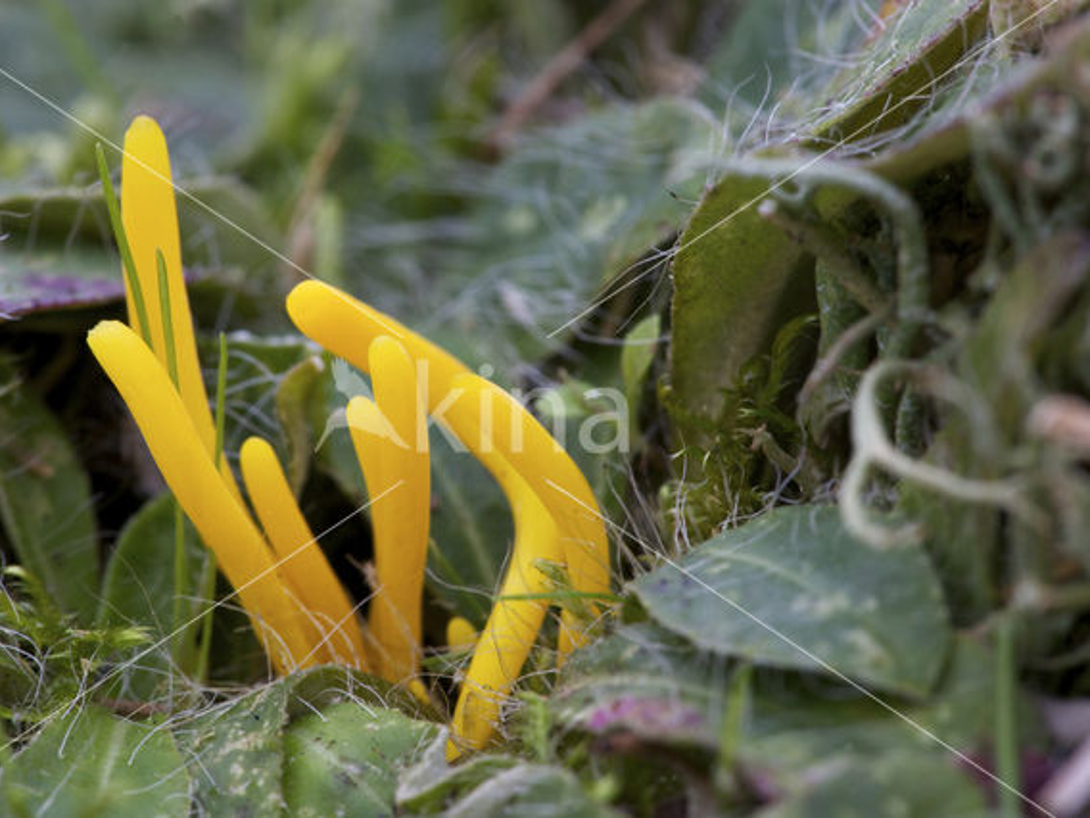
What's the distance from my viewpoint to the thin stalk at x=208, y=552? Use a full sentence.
The distance between the lens and the thin stalk at x=208, y=552 is 167mm.
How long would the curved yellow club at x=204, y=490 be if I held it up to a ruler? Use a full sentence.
The estimated length of the curved yellow club at x=204, y=490 is 37mm.
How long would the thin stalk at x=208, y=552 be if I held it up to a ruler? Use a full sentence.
The longest measurement of the thin stalk at x=208, y=552 is around 37mm.
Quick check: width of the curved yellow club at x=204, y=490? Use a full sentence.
The real width of the curved yellow club at x=204, y=490 is roughly 4mm.
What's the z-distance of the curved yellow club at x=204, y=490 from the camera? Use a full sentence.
Along the camera's viewing axis, the curved yellow club at x=204, y=490 is 147mm out.
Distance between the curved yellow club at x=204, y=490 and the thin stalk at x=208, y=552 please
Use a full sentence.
The 3D distance between the curved yellow club at x=204, y=490 and the thin stalk at x=208, y=552 comes to 21mm.
